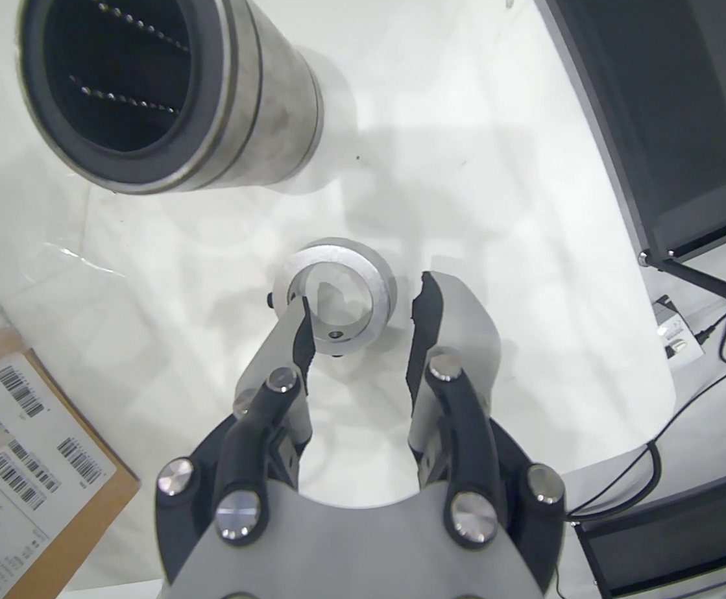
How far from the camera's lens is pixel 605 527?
0.802 m

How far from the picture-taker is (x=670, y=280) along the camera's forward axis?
2.048 ft

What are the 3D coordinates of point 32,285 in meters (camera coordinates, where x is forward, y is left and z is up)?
(0.161, 0.185, 0.008)

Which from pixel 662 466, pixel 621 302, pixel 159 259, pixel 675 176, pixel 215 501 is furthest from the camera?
pixel 662 466

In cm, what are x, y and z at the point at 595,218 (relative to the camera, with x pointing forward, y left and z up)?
(11.1, -8.7, 3.1)

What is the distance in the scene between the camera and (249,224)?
0.131 m

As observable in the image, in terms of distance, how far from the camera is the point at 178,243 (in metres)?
0.139

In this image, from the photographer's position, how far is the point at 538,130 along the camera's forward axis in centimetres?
10.4

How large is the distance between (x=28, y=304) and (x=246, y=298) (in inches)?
5.54

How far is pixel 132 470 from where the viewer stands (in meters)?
0.212

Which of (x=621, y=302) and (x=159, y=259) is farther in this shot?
(x=159, y=259)

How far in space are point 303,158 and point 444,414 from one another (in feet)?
0.321

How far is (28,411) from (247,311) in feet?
0.510

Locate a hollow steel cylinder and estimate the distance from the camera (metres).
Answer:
(177, 87), 0.089 metres

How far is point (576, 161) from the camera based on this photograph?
0.346ft

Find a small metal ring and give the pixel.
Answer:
(344, 293)

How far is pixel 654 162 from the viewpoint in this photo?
512mm

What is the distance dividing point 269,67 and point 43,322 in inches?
8.16
